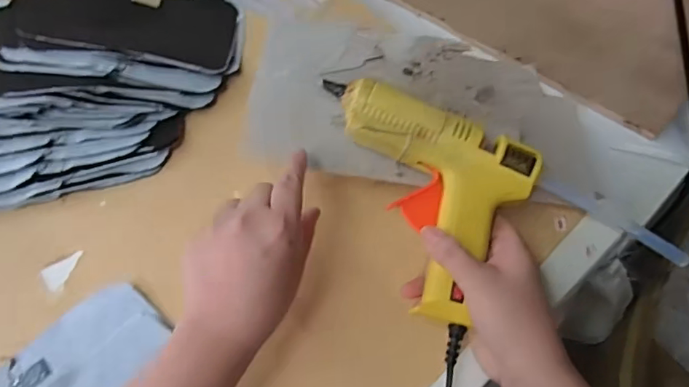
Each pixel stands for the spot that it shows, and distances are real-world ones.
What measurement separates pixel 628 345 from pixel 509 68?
0.309 meters

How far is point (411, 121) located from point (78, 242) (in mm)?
309

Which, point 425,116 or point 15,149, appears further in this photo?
point 15,149

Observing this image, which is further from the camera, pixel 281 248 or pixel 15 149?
pixel 15 149

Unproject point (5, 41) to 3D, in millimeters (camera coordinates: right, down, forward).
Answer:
(-325, -146, 502)

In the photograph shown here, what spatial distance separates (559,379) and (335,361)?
0.533ft

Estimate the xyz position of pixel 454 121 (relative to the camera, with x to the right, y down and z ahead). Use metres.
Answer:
(0.086, -0.057, 0.409)

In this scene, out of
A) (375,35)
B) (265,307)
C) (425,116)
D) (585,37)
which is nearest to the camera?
(265,307)

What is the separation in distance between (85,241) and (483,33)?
0.504 meters

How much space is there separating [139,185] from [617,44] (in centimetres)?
48.7

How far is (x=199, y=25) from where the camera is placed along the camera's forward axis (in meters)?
0.706

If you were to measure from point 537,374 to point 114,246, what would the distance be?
1.182 ft

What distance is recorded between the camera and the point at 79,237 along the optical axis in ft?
1.517

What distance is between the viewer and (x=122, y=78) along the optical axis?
498mm

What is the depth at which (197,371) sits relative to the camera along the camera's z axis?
0.306 meters

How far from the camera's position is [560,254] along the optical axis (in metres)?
0.438

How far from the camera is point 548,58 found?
0.603 m

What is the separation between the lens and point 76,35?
624 millimetres

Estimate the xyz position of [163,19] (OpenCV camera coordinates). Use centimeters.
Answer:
(-23.7, -22.8, 68.4)

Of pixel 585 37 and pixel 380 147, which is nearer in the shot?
pixel 380 147

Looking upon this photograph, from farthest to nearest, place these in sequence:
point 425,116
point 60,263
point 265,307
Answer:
point 60,263 → point 425,116 → point 265,307

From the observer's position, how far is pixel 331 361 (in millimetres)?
407

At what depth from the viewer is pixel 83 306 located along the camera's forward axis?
42.6cm
